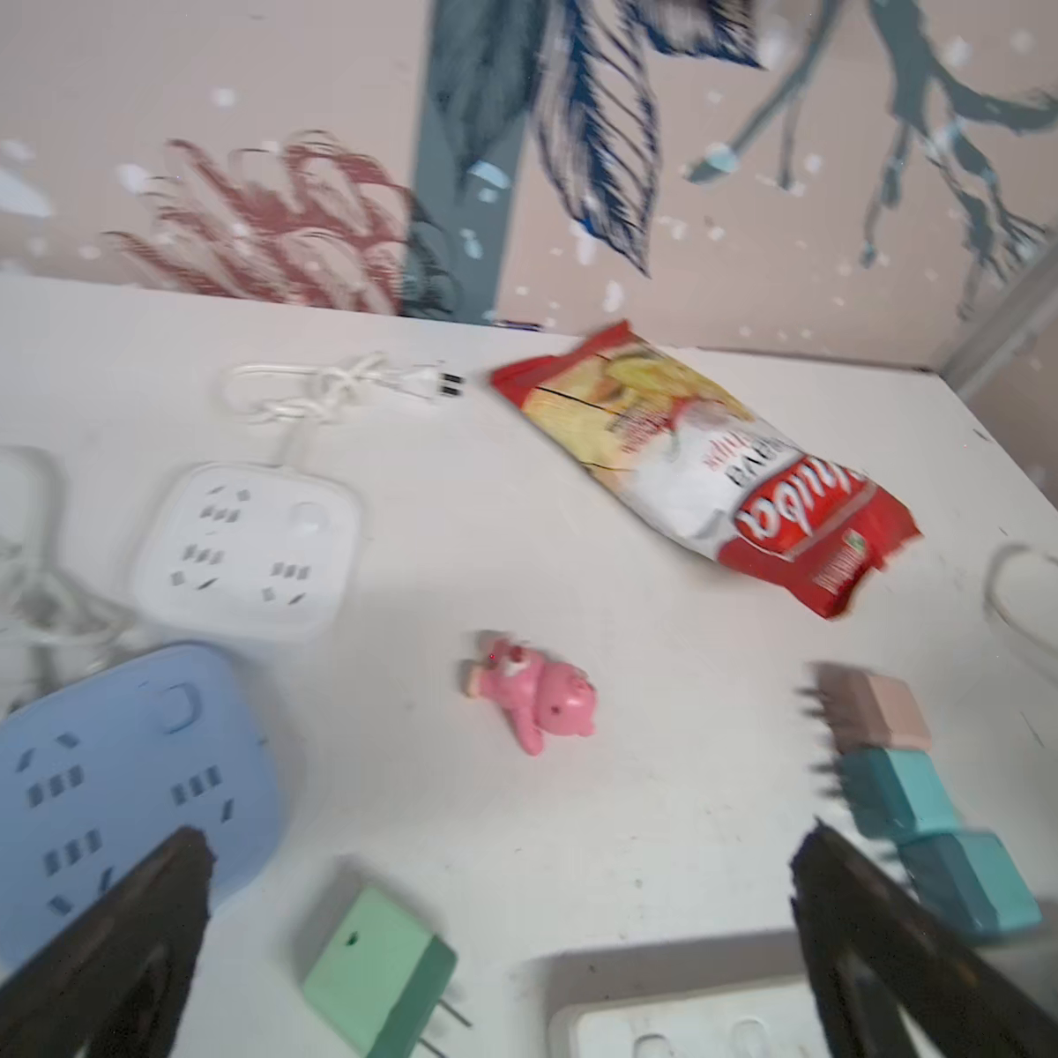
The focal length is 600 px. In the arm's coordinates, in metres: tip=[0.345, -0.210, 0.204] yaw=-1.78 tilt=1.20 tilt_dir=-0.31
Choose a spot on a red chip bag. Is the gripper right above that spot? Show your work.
Red chip bag: at (786, 516)
Going straight down, the gripper lands at: (375, 986)
Gap right in the image ≈ 0.230 m
Gap up in the image ≈ 0.229 m
Image right, in the arm's axes = (cos(yaw), sin(yaw)) = (cos(-1.78), sin(-1.78)) = (-0.208, -0.978)
Image up, in the arm's axes = (-sin(yaw), cos(yaw)) = (0.978, -0.208)
Move = gap right × image right + gap up × image up = 0.230 × (-0.208, -0.978) + 0.229 × (0.978, -0.208) = (0.176, -0.273) m
Target = tip + move = (0.345, -0.210) + (0.176, -0.273) = (0.521, -0.483) m
Length of the move = √(0.176² + (-0.273)²) = 0.325 m
Lined up (within 0.02 m)? 0.325 ≥ 0.02, so no
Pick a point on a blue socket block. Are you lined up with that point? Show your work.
Blue socket block: at (892, 787)
Going straight down, the gripper lands at: (375, 986)
Gap right in the image ≈ 0.260 m
Gap up in the image ≈ 0.083 m
Image right, in the arm's axes = (cos(yaw), sin(yaw)) = (cos(-1.78), sin(-1.78)) = (-0.208, -0.978)
Image up, in the arm's axes = (-sin(yaw), cos(yaw)) = (0.978, -0.208)
Move = gap right × image right + gap up × image up = 0.260 × (-0.208, -0.978) + 0.083 × (0.978, -0.208) = (0.027, -0.272) m
Target = tip + move = (0.345, -0.210) + (0.027, -0.272) = (0.372, -0.482) m
Length of the move = √(0.027² + (-0.272)²) = 0.273 m
Lined up (within 0.02 m)? 0.273 ≥ 0.02, so no
